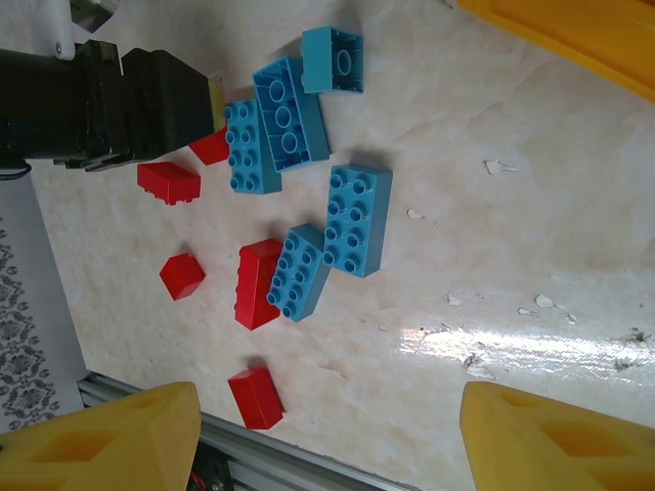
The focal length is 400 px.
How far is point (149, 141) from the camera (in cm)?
24.0
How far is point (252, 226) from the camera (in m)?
0.32
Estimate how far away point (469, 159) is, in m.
0.21
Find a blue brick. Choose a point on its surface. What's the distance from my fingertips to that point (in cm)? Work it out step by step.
Where the fingertips would meet: at (330, 401), depth: about 9.3 cm
Blue brick: at (294, 127), depth: about 25.2 cm
Forward = object depth - fingertip depth = 25.2 - 9.3 = 15.9 cm
Right of the fingertips: about -2.2 cm
Down from the fingertips: about -11.2 cm
Distance = sqrt(forward^2 + right^2 + down^2) = sqrt(15.9^2 + (-2.2)^2 + (-11.2)^2) = 19.6 cm
